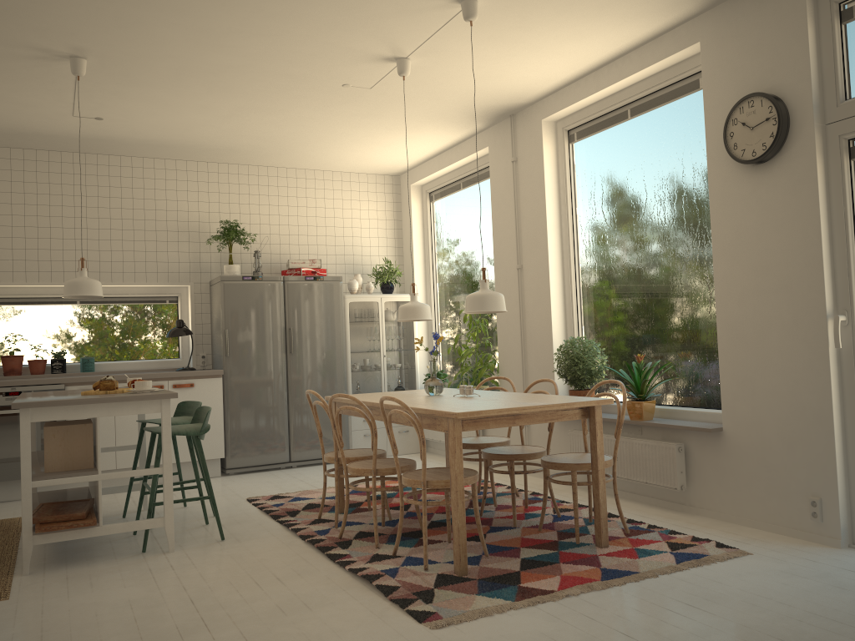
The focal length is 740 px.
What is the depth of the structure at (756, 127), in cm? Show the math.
Endpoints: (756, 92), (756, 163)
Physical size ~ 37.9 cm
Apparent size = 163 - 92 = 71 px
Distance = focal length * physical size / apparent size = 740 * 37.9 / 71 = 395.0 cm
